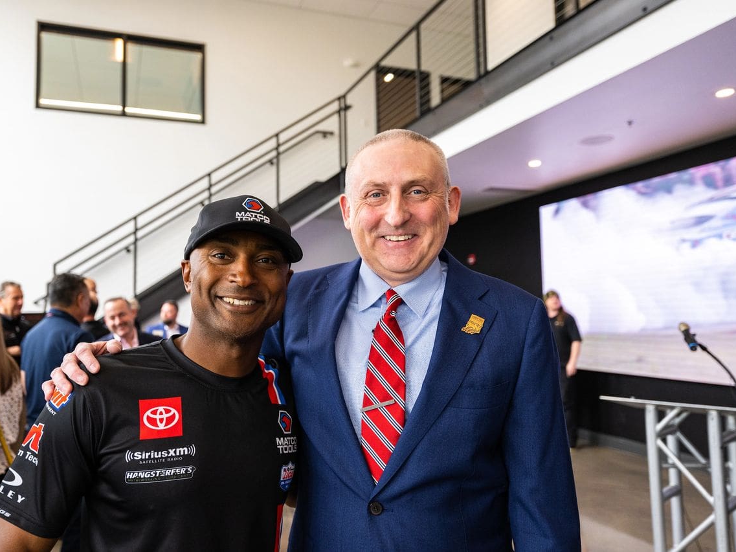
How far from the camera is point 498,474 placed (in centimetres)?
143

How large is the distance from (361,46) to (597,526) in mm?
8468

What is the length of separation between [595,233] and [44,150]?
759cm

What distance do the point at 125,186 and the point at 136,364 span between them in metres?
8.02

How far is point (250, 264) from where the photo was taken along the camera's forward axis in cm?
138

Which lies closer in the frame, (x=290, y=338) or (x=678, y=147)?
(x=290, y=338)

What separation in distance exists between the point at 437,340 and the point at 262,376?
454mm

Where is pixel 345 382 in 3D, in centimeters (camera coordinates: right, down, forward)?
(-6, 27, 149)

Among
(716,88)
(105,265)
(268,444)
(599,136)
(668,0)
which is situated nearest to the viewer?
(268,444)

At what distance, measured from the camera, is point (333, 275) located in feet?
5.63

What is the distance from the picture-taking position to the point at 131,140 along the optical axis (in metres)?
8.65

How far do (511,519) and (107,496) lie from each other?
950mm

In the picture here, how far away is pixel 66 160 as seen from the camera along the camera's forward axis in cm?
827

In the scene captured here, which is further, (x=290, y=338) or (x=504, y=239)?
(x=504, y=239)

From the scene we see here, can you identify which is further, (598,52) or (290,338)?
(598,52)

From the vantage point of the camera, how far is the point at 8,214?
7.92m

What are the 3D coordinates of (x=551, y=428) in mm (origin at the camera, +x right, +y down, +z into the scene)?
(448, 373, 1423)

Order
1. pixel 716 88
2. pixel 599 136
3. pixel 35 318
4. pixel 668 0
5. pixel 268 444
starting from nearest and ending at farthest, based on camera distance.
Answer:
pixel 268 444 → pixel 668 0 → pixel 716 88 → pixel 599 136 → pixel 35 318

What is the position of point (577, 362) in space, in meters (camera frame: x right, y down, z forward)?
(2.66, 1.10, 7.41)

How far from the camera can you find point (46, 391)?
51.1 inches

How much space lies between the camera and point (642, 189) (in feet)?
21.2

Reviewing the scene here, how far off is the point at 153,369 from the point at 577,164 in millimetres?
6146

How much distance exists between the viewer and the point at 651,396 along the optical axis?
6.45m
